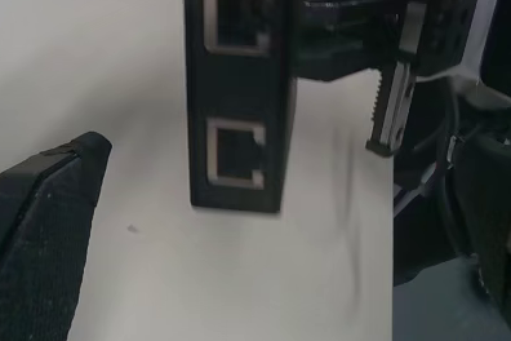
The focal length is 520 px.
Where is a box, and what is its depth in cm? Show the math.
Position in the image: (240, 57)
Opposite edges: (184, 53), (291, 56)
Size in the image = √((291 - 184)² + (56 - 53)²) = 107 px
Real size ≈ 2.0 cm
Depth = focal length · real size / size in the image = 520 · 2.0 / 107 = 9.7 cm
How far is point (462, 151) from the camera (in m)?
0.10
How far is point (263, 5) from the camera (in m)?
0.09
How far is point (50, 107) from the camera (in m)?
0.24
